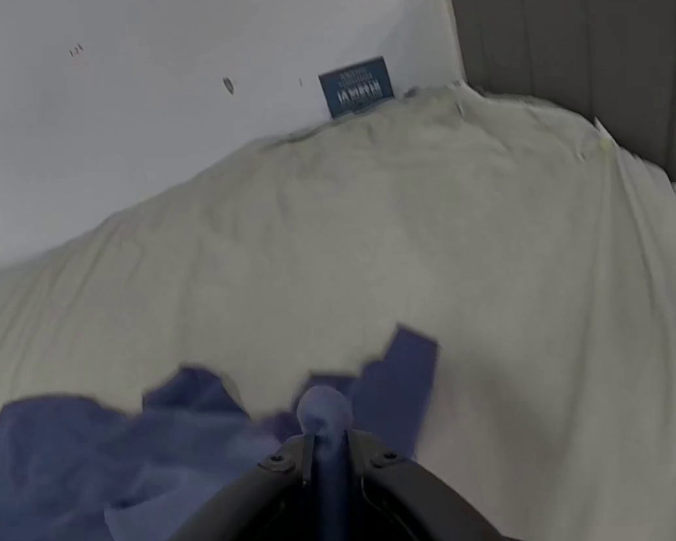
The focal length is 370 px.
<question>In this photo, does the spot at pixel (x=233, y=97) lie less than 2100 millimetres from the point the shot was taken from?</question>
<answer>Yes</answer>
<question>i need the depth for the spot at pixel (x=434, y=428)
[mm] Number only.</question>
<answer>244</answer>
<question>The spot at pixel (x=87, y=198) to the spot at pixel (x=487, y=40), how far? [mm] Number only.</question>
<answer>1131</answer>
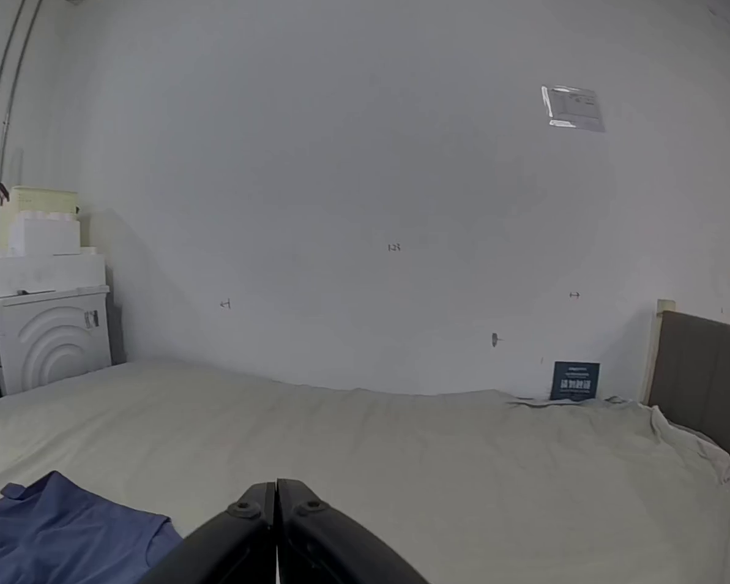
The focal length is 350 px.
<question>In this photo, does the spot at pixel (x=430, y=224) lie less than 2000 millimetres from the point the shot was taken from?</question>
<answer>Yes</answer>
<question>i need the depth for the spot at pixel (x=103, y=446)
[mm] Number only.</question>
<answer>535</answer>
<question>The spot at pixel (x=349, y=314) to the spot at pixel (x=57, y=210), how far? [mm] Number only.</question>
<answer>1428</answer>
